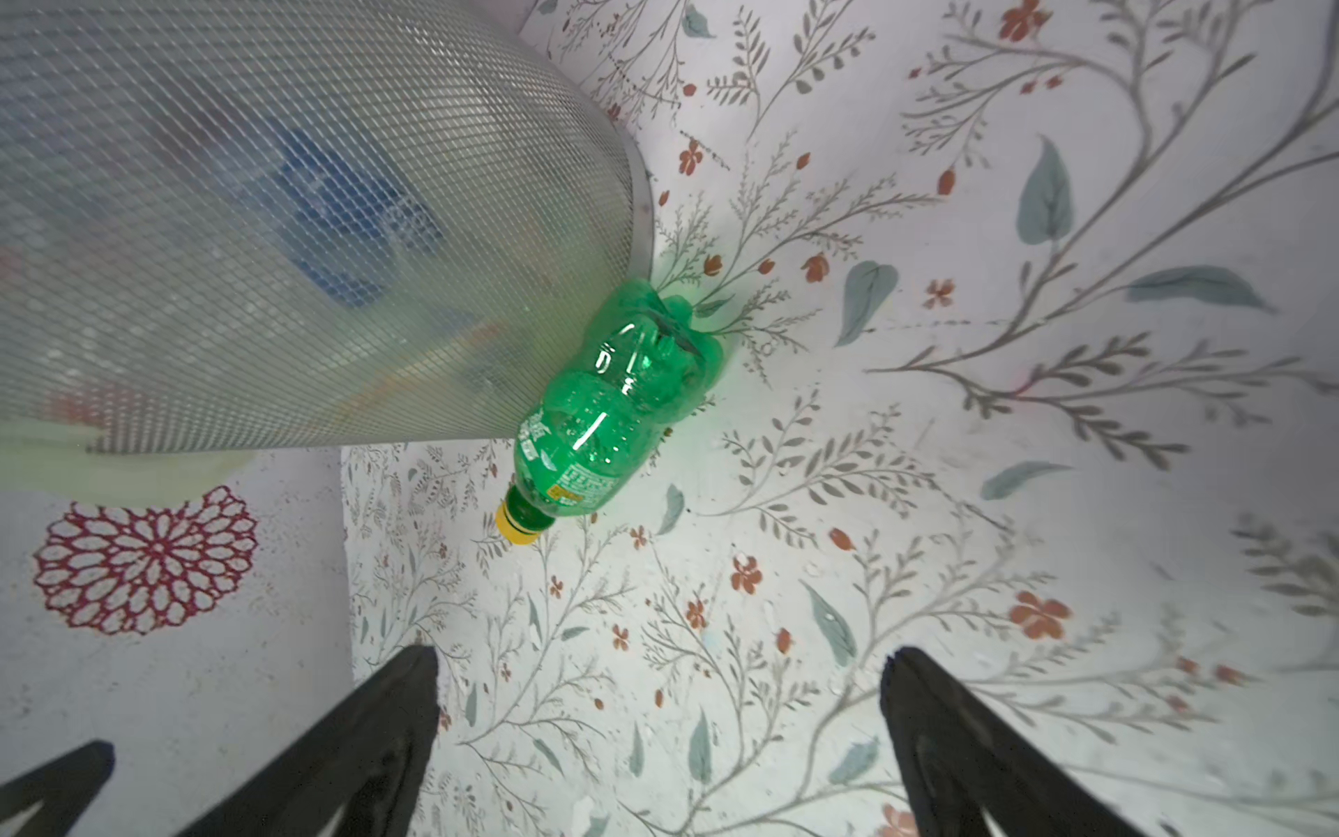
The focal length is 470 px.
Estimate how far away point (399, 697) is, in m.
0.082
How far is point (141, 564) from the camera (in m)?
0.523
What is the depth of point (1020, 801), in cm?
6.1
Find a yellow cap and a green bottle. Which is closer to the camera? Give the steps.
Yellow cap: at (513, 533), depth ≈ 27.2 cm
Green bottle: at (639, 376), depth ≈ 20.7 cm
Compare the depths: 20.7 < 27.2
Answer: green bottle
